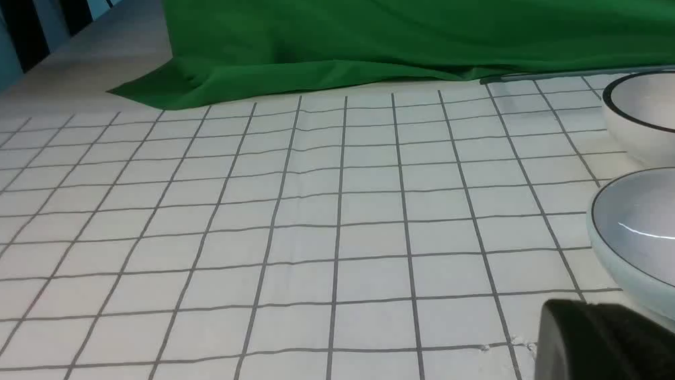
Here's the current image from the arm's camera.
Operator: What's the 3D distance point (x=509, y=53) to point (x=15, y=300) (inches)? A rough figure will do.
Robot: I'd say 19 inches.
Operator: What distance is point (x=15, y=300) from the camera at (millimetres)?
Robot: That's 384 millimetres.
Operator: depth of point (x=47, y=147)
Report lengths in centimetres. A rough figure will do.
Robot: 57 centimetres or so.
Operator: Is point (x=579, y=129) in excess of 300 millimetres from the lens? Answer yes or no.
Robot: Yes
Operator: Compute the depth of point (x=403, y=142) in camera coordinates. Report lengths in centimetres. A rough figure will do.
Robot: The camera is 52 centimetres from point (x=403, y=142).
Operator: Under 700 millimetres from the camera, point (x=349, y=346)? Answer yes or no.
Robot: Yes
